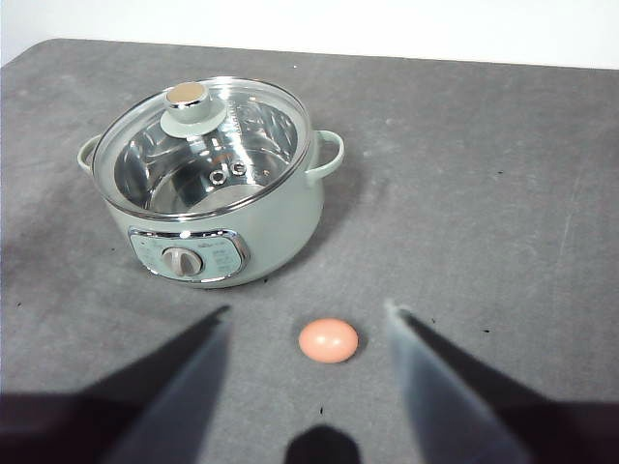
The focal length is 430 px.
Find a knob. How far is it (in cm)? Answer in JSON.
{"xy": [184, 261], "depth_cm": 42.7}
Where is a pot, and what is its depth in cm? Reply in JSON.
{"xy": [207, 174], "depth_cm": 54.9}
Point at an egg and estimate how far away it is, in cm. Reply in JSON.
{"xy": [327, 340], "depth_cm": 41.8}
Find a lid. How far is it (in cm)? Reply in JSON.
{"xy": [205, 147], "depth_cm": 53.4}
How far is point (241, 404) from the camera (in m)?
0.42
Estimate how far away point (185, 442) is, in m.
0.09
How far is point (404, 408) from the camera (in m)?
0.41
